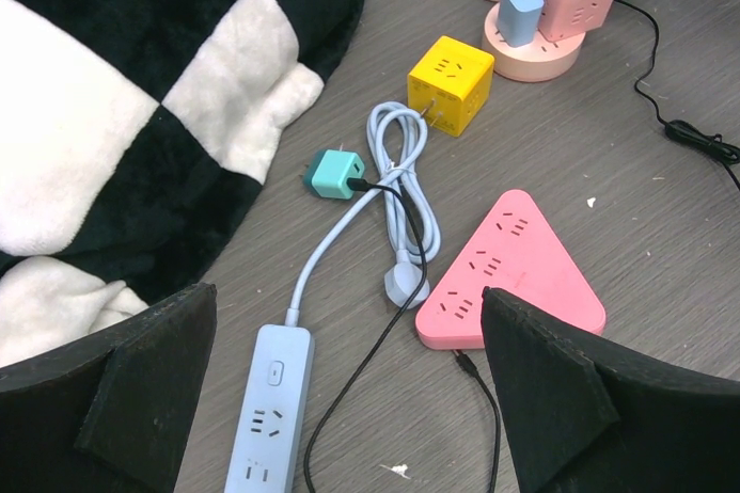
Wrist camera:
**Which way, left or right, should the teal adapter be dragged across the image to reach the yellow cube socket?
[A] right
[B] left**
[A] right

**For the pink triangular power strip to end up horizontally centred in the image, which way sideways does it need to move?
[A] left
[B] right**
[A] left

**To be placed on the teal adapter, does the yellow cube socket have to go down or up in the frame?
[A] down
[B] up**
[A] down

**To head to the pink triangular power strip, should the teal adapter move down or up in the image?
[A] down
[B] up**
[A] down

